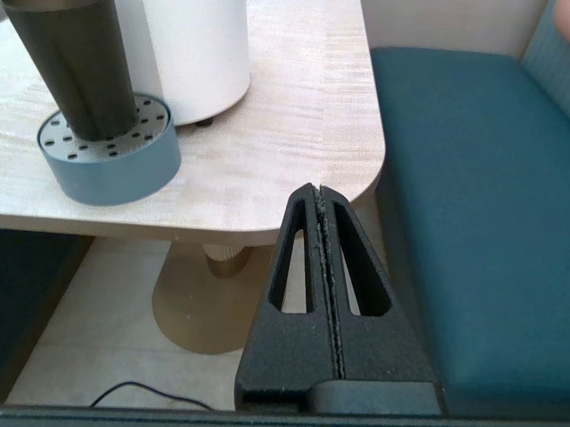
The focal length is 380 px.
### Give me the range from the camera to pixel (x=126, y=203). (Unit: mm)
Close to 348 mm.

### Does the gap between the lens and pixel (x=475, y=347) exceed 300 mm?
yes

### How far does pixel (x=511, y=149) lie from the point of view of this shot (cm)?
Its depth is about 92.6 cm.

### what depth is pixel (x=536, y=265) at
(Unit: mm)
I'd say 681 mm.

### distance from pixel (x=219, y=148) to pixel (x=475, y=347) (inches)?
About 19.0 in, straight-line.

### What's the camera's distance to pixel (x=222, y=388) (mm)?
Roughly 959 mm.

